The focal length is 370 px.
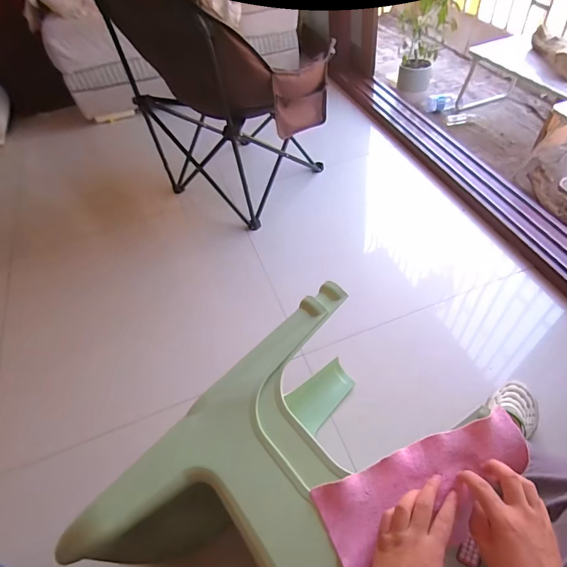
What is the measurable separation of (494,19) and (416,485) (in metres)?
2.485

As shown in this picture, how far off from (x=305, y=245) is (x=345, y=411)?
90.2 centimetres

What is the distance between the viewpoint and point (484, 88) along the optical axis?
1958 mm

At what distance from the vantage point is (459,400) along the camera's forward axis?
945 millimetres

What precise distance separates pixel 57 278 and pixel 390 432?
4.404ft

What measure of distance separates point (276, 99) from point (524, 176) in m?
1.022

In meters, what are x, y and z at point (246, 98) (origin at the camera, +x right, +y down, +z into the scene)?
(-0.091, -0.499, 1.073)

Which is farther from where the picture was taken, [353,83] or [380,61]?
[380,61]

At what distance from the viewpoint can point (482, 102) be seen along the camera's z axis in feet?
6.108

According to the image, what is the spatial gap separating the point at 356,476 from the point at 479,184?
1.207 m

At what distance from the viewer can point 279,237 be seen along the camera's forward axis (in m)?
1.472

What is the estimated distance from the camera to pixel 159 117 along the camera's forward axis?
1.403 metres

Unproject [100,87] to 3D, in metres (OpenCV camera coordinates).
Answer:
(-0.828, -0.896, 1.891)

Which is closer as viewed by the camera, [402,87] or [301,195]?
[301,195]

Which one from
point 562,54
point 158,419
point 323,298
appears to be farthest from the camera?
point 562,54

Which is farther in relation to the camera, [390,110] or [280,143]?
[390,110]

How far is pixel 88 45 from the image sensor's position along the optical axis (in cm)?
176.2

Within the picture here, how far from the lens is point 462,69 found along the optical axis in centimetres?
208.9

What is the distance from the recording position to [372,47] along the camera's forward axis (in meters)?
1.821

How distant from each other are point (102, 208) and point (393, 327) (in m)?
1.816

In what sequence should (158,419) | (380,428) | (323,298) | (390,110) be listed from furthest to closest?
(390,110), (158,419), (380,428), (323,298)

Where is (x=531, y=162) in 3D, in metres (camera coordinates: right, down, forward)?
(1.009, -0.486, 1.450)

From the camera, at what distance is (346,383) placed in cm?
89.2
